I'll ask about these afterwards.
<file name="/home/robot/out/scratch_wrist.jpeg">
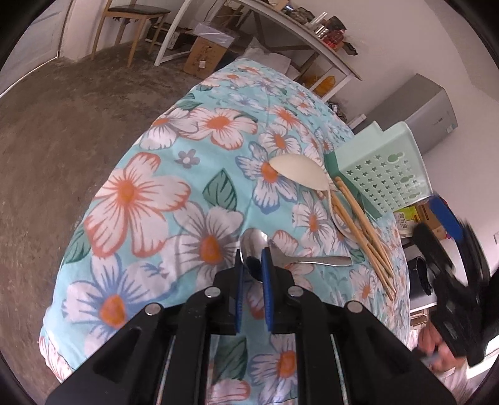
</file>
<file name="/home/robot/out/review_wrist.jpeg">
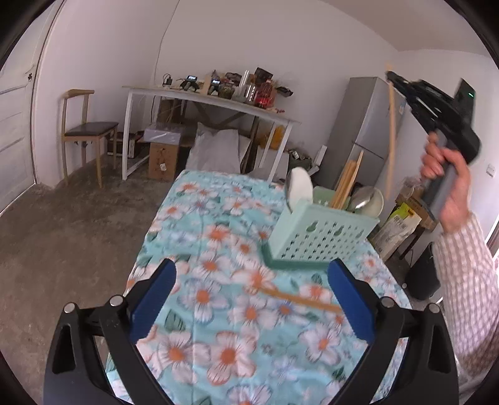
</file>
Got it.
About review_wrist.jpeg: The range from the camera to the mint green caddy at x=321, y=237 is 29.1 centimeters.
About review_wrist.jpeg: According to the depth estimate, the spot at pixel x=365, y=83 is 154.4 centimeters from the camera.
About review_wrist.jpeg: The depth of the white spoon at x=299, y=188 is 25.8 centimeters.
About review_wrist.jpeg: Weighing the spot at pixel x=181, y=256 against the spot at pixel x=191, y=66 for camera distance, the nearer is the spot at pixel x=181, y=256.
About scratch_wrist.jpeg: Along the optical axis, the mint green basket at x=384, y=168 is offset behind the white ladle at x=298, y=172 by 4.6 centimeters.
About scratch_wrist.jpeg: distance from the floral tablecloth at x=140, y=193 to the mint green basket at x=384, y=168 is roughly 28.0 centimeters
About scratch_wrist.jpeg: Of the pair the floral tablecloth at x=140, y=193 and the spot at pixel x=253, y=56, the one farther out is the spot at pixel x=253, y=56.
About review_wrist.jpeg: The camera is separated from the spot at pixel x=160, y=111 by 154.0 centimeters.
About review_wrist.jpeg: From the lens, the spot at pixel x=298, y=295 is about 27.0 centimeters away.
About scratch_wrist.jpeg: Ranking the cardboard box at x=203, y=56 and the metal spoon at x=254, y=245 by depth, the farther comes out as the cardboard box.
